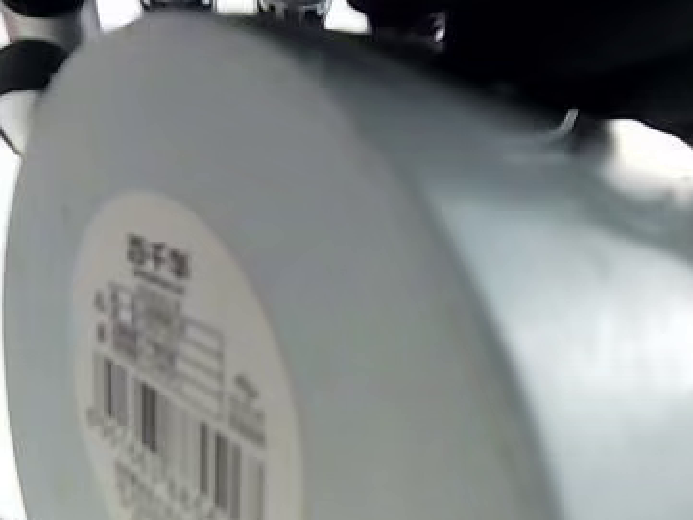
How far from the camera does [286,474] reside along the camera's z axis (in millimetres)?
67

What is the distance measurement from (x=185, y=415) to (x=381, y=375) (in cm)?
3.3

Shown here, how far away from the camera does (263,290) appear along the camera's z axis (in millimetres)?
63

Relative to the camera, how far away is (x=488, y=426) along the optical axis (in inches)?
2.01

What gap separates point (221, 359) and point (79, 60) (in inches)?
1.76

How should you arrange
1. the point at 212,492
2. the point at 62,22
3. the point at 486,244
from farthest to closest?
the point at 62,22 → the point at 212,492 → the point at 486,244

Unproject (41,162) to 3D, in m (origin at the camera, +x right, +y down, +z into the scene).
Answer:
(-0.046, -0.015, 0.087)

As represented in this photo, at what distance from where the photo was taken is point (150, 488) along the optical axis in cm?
8.6

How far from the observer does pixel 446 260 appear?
51 millimetres

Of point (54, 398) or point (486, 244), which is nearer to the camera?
point (486, 244)

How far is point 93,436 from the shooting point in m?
0.09

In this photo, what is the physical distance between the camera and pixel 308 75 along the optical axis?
5.6 centimetres

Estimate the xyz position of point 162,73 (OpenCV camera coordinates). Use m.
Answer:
(-0.021, -0.022, 0.065)

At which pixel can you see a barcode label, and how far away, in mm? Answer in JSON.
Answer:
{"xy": [187, 413], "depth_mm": 76}

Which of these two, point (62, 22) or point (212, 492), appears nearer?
point (212, 492)

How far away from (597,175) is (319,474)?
0.147 feet

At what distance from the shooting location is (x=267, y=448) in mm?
68

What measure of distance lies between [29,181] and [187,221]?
39 millimetres
